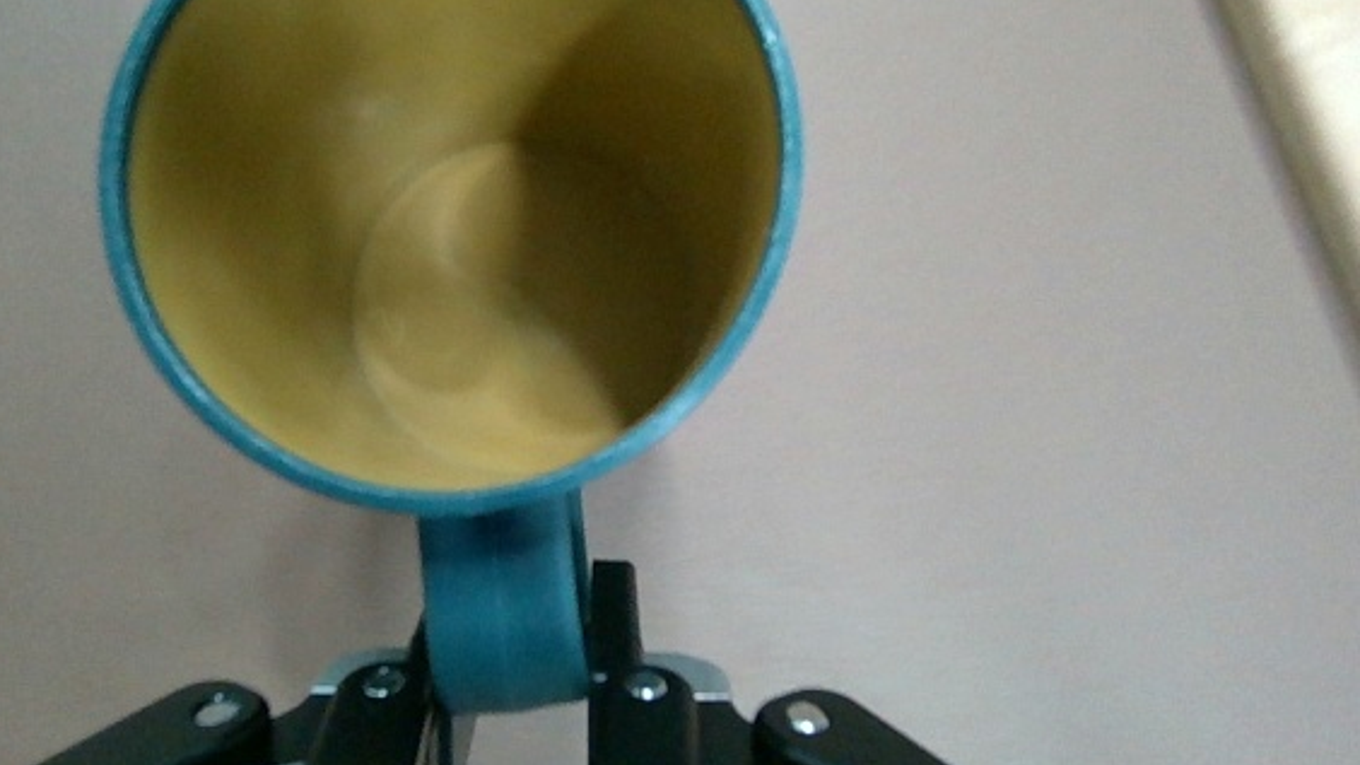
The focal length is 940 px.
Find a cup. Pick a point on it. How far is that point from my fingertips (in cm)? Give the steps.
Where the fingertips would meet: pixel (537, 651), depth ≈ 16.4 cm
Cup: pixel (452, 143), depth ≈ 18.7 cm
Forward = object depth - fingertip depth = 18.7 - 16.4 = 2.3 cm
Right of the fingertips ≈ -1.8 cm
Down from the fingertips ≈ -9.3 cm
Total distance = √(forward² + right² + down²) = √(2.3² + (-1.8)² + (-9.3)²) = 9.7 cm
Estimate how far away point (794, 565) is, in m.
0.234
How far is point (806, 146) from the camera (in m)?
0.253
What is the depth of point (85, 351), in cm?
22.8
